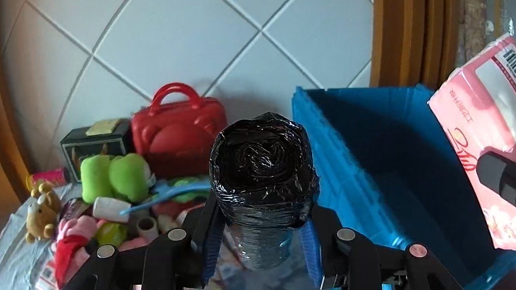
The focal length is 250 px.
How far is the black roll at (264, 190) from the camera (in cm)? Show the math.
Physical size ≈ 3.8 cm
Opposite edges: (219, 203), (317, 176)
Size in the image = √((317 − 219)² + (203 − 176)²) = 102 px
Depth = focal length × physical size ÷ size in the image = 250 × 3.8 ÷ 102 = 9.3 cm
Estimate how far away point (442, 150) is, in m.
0.512
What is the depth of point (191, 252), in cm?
7.2
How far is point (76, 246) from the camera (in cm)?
27.6
